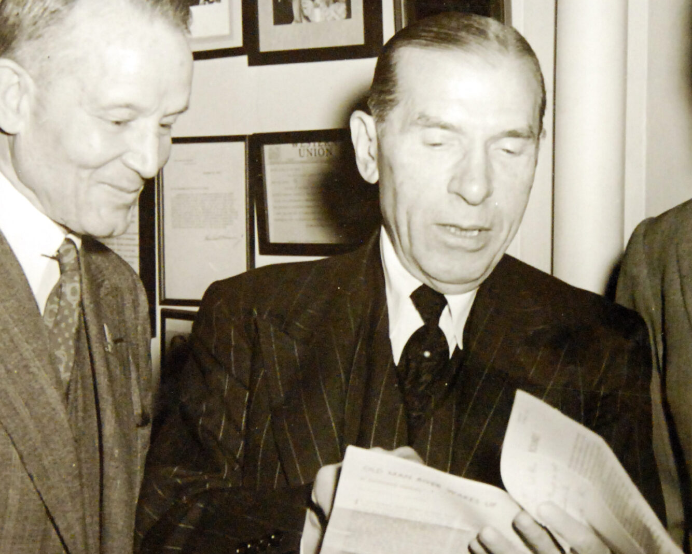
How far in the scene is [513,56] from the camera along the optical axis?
1.44 m

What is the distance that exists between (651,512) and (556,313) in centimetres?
48

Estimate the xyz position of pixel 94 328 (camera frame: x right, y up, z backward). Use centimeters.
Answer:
(-44, -9, -168)

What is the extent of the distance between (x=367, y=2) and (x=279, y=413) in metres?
1.27

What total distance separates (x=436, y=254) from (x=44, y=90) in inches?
26.1

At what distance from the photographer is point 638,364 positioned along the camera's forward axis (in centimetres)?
151

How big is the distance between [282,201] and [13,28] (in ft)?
3.55

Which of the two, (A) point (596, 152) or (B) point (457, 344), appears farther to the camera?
(A) point (596, 152)

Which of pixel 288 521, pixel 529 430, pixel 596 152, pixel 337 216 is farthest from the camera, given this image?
pixel 337 216

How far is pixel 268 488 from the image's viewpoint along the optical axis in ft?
4.84

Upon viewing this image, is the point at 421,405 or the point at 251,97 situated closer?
the point at 421,405

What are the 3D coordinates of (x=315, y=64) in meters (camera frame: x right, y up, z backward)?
(-0.07, 0.56, -2.49)

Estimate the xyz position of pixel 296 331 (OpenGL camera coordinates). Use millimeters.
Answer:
(-79, -93, -1549)

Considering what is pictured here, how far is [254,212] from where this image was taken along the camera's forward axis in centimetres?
261

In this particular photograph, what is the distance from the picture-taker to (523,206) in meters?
1.49

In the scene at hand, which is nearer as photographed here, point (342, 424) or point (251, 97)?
point (342, 424)

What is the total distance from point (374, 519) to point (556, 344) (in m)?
0.49

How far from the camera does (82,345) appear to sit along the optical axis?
5.53 feet

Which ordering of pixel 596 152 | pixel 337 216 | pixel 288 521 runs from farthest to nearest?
pixel 337 216 > pixel 596 152 > pixel 288 521

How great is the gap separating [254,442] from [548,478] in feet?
1.88

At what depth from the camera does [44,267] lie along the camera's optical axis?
1.64m

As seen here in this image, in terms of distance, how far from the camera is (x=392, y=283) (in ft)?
5.11

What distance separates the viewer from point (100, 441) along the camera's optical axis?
5.39 feet
